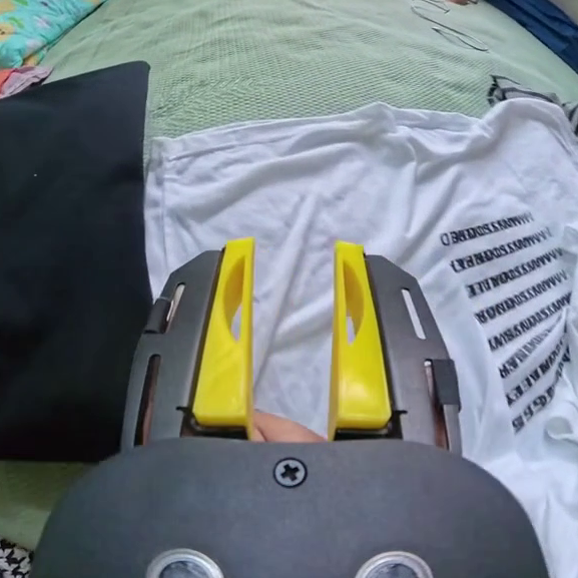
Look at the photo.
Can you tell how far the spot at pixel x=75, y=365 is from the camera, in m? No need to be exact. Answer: 0.15 m.
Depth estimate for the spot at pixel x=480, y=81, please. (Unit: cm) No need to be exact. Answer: About 39 cm from the camera.
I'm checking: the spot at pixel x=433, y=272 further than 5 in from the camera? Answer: Yes.
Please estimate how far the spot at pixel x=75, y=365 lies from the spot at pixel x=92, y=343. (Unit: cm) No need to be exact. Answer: About 2 cm, straight-line.
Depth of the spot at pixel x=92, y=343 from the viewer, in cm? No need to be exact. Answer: Approximately 15 cm.
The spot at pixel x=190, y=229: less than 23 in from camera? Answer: Yes.
